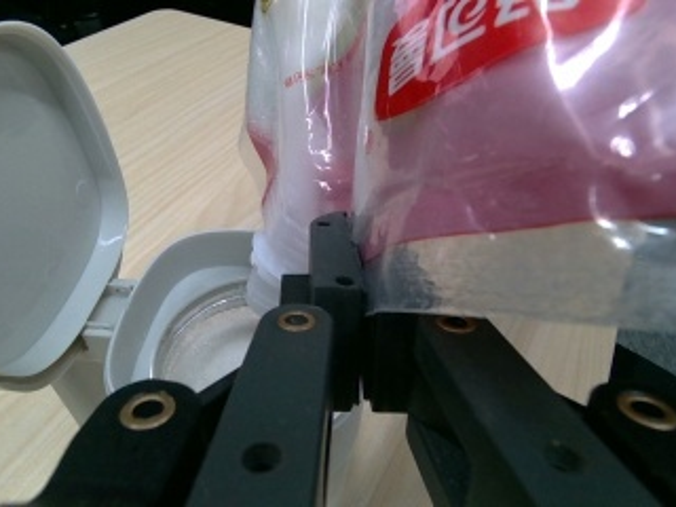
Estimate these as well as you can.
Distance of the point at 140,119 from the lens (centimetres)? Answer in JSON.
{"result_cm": 40.7}

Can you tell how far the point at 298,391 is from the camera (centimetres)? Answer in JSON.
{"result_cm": 6.1}

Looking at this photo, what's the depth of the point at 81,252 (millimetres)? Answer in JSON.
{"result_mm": 140}

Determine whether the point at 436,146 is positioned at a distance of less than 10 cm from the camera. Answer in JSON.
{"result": true}

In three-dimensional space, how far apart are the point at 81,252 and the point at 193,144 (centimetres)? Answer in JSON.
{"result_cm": 26.2}

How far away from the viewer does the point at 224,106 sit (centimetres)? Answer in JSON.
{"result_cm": 42.6}

